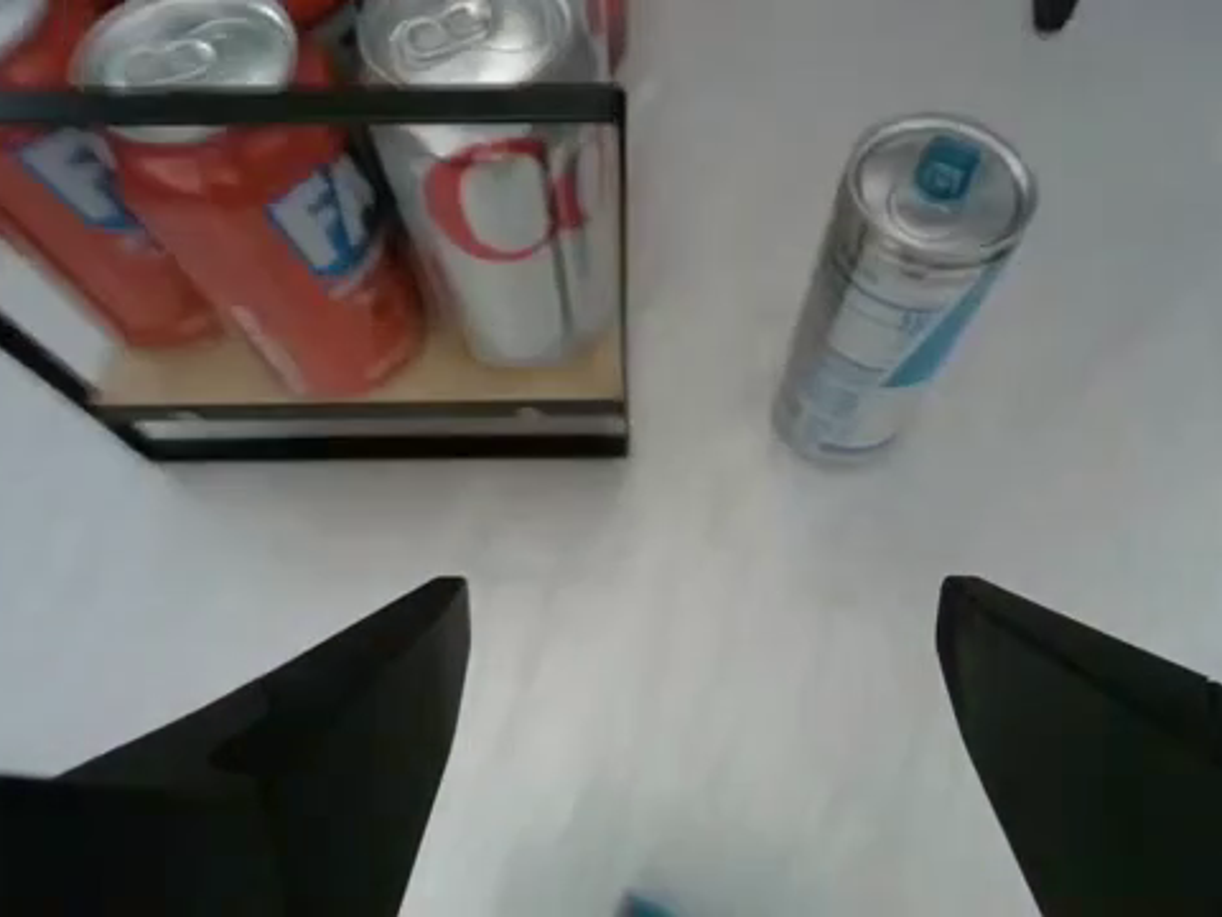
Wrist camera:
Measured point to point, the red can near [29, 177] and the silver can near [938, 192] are 0.248 meters apart.
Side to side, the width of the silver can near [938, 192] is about 0.047 meters.
